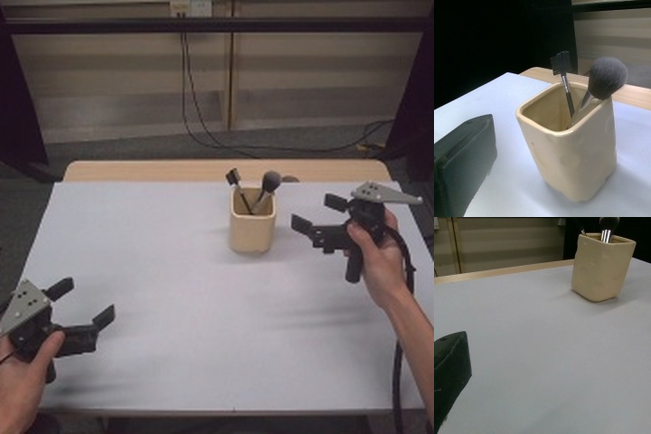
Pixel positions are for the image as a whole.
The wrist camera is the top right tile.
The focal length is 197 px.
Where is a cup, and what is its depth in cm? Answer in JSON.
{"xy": [574, 149], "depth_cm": 17.2}
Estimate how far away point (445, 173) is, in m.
0.06
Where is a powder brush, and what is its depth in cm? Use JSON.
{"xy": [608, 78], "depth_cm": 17.2}
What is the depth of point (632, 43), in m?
1.43
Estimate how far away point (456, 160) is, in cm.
6.3
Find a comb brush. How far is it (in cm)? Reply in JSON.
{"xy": [560, 63], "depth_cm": 23.1}
